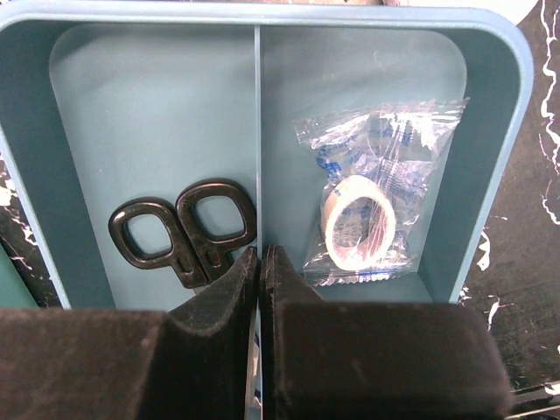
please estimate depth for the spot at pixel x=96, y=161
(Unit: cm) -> 13.1 centimeters
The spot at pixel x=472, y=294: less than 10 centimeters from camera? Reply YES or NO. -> NO
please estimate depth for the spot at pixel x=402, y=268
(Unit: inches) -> 6.7 inches
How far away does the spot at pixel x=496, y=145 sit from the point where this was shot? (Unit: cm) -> 11.5 centimeters
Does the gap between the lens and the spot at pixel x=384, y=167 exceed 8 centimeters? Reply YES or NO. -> YES
